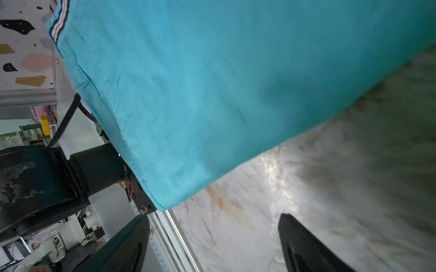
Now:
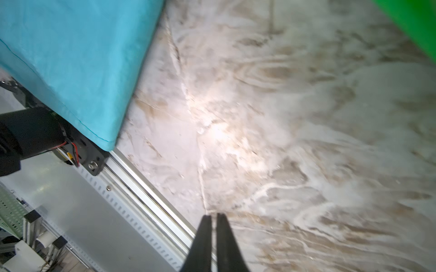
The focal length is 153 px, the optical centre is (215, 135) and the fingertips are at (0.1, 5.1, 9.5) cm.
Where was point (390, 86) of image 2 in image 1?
out of view
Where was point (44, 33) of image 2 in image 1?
[132, 98]
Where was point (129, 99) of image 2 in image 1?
[201, 188]
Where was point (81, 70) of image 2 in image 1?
[159, 147]
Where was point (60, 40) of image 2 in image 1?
[145, 110]
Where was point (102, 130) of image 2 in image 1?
[163, 201]
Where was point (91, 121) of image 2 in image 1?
[154, 189]
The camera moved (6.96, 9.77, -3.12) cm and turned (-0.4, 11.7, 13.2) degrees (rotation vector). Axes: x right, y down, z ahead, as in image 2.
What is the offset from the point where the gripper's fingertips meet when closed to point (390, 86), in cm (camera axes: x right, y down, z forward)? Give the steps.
In image 1: out of view, so can't triangulate
Estimated depth ≈ 11.5 cm
Right of the camera ≈ 13.2 cm
Down from the camera ≈ -3.5 cm
From the fingertips = (right, down, depth) - fingertips = (13.2, -3.5, 11.5) - (0.1, 5.1, 9.5) = (13.1, -8.6, 2.0) cm
Between the fingers? no
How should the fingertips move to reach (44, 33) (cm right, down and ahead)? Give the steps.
In image 1: (132, 98)
Lens distortion: small
With the camera's turn undone = (132, 98) rotated by (0.4, -11.7, -13.2) degrees = (78, 118)
Parallax in y = 118 - 33 = 85 px
Pixels from centre = 118 - 135 = -17 px
Depth = (focal length · move down - pixels from centre · move ahead) / parallax = (153 · 9.77 - (-17) · (-3.12)) / 85 = (1494.81 - 53.04) / 85 = 1441.77 / 85 = 17.0 cm
Right of the camera ≈ -19.0 cm
Down from the camera ≈ -10.7 cm
From the fingertips = (right, down, depth) - fingertips = (-19.0, -10.7, 17.0) - (0.1, 5.1, 9.5) = (-19.1, -15.8, 7.5) cm
Between the fingers? no
